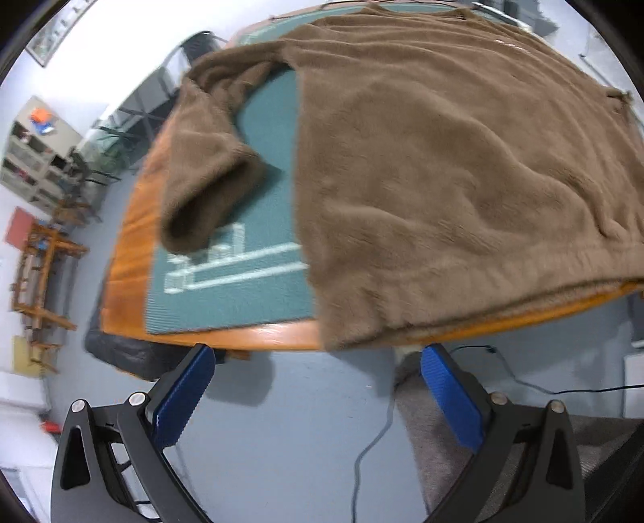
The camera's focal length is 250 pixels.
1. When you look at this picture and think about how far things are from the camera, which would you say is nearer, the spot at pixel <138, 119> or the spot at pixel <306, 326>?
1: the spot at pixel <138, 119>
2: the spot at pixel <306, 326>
2
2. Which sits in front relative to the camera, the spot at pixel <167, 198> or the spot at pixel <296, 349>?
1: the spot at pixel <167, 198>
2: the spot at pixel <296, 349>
2
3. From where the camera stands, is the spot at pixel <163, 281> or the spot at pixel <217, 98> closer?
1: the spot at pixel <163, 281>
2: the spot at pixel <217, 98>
1
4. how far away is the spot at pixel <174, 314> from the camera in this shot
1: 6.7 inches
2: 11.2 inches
1
